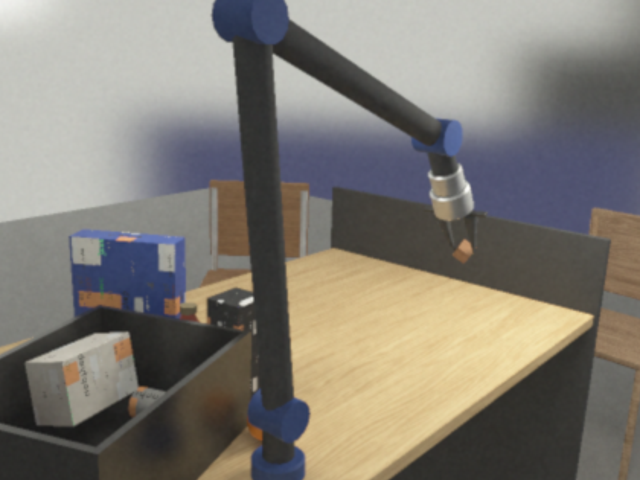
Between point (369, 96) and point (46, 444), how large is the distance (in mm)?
633

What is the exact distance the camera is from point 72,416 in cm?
107.2

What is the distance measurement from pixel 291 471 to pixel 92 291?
52.2 centimetres

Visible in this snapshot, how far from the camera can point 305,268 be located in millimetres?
2088

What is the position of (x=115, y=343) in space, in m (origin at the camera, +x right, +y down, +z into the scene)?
(-0.335, 0.169, 1.175)

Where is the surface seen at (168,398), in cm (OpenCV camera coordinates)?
(-20.2, 21.2, 95.8)

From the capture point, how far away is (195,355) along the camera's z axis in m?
1.224

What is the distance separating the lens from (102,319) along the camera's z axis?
1.276 metres

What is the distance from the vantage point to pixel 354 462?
3.677 feet

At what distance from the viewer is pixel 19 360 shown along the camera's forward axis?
1.098 m

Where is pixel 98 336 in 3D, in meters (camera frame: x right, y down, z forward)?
(-0.374, 0.162, 1.214)

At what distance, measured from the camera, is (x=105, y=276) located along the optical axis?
1297 mm

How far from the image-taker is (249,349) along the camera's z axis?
1187mm

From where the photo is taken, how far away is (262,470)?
3.410ft
